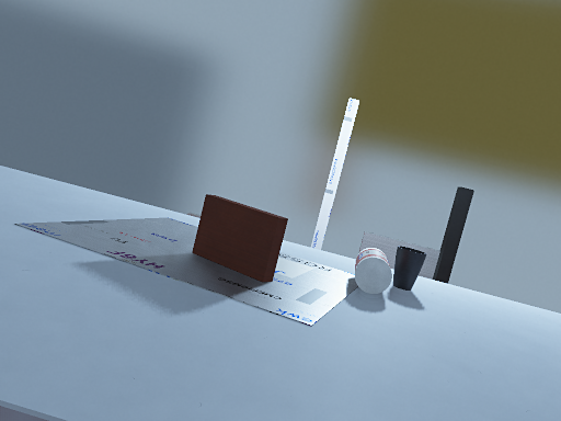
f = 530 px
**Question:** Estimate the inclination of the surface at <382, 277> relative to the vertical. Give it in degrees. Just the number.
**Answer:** 0

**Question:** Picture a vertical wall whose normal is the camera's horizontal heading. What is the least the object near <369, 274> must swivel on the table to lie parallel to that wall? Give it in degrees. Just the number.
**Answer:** 81

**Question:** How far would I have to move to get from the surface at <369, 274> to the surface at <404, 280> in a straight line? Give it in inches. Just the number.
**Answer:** 6

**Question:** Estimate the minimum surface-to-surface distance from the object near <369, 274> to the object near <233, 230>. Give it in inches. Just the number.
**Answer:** 6

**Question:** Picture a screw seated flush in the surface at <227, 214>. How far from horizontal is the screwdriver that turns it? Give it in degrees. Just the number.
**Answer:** 0

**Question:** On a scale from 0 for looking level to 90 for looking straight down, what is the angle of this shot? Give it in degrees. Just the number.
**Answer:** 5

